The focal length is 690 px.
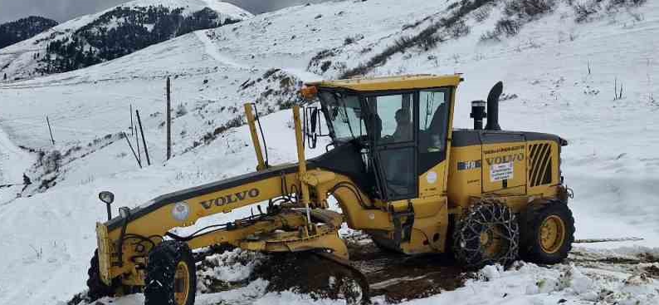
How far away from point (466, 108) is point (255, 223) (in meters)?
13.2

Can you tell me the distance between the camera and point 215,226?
8.16 metres

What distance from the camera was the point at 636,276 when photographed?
653cm

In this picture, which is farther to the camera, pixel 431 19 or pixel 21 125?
pixel 21 125

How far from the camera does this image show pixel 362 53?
131 feet

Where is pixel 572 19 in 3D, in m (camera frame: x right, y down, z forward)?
(8.09, -4.42, 23.58)

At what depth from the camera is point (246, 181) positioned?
769 cm

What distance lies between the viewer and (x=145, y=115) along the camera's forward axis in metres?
50.9

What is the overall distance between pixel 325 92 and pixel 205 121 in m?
29.8

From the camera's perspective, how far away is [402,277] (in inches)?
330

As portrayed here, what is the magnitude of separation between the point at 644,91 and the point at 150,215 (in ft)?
40.8

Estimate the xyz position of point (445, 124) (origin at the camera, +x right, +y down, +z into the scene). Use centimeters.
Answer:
(140, -34, 847)

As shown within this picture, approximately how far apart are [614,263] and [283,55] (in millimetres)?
50660

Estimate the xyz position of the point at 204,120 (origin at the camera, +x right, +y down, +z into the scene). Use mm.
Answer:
(-6910, -1725, 37643)

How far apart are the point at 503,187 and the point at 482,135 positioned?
762 mm

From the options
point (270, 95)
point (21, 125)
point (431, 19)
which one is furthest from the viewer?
point (21, 125)

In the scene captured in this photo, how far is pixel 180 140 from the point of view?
34969mm

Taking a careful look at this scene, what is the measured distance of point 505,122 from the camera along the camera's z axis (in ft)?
55.6

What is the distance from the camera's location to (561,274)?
671 cm

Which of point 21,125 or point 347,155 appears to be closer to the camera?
point 347,155

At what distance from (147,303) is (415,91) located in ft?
12.6

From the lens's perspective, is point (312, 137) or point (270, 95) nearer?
point (312, 137)

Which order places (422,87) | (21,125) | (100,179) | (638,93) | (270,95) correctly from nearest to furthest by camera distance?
1. (422,87)
2. (638,93)
3. (100,179)
4. (270,95)
5. (21,125)
